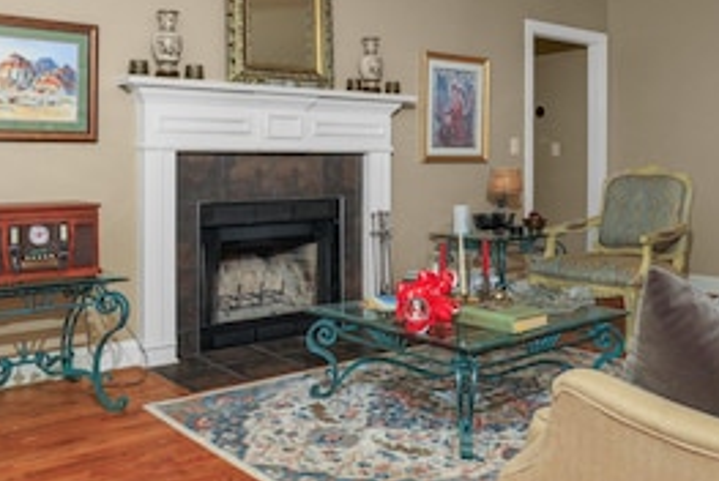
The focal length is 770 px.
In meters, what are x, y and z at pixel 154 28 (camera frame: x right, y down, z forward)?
(-1.04, -1.09, 3.84)

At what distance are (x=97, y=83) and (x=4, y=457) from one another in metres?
1.75

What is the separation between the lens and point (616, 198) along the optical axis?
17.1 ft

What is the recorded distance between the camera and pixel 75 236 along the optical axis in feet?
10.6

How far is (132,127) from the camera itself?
3.84m

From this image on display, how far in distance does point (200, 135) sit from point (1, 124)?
3.04 ft

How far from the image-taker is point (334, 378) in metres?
3.42

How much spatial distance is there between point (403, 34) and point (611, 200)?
185cm

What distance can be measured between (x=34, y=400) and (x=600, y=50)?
4.92 meters

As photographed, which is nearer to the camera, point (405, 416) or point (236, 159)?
point (405, 416)

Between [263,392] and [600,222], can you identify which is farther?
[600,222]

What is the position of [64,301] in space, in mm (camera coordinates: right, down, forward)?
(-1371, 271, 3667)

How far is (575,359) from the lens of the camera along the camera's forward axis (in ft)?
12.5

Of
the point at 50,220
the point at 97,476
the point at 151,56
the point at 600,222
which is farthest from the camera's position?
the point at 600,222

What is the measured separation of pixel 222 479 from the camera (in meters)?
2.60

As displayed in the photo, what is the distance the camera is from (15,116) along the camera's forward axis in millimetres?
3507

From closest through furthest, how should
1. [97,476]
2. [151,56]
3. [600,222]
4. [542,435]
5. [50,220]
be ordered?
[542,435] < [97,476] < [50,220] < [151,56] < [600,222]

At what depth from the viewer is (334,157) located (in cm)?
452

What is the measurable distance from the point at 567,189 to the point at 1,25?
4.89 meters

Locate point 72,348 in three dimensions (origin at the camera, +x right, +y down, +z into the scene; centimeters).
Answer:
(-130, 47, 358)

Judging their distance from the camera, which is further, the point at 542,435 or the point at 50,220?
the point at 50,220

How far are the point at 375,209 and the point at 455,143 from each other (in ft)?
2.87

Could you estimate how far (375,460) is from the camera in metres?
2.70
